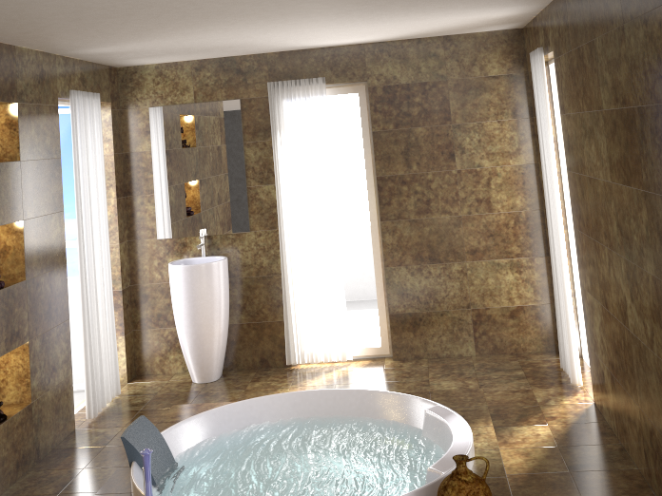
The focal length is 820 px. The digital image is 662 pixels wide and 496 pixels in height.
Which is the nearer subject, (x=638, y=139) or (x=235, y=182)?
(x=638, y=139)

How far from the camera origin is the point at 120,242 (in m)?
6.70

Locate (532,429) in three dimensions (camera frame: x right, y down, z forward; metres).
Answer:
(1.15, 1.01, 5.12)

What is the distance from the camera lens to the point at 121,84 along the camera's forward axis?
22.0ft

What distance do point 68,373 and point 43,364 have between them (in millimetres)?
379

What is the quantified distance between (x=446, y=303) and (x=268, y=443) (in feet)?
7.15

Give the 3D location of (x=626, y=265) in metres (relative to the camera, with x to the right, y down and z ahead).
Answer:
(1.41, 0.07, 4.07)

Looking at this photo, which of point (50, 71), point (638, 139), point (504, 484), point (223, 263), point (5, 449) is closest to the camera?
point (638, 139)

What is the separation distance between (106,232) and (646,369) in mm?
3921

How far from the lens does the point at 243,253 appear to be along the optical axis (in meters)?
6.79

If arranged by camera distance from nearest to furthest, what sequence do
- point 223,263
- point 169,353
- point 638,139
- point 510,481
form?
1. point 638,139
2. point 510,481
3. point 223,263
4. point 169,353

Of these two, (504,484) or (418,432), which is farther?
(418,432)

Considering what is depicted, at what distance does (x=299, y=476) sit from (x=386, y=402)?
36.7 inches

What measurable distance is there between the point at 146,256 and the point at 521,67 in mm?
3378

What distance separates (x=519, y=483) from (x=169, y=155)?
3712 mm

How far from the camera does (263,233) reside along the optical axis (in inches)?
266

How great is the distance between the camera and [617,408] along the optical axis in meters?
4.77

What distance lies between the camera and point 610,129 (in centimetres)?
398

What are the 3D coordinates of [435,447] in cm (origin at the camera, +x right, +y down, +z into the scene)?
(56, 103, 478)

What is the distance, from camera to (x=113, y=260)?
6.70 m

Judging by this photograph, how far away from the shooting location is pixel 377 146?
6567 mm

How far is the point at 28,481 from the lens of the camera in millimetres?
5019
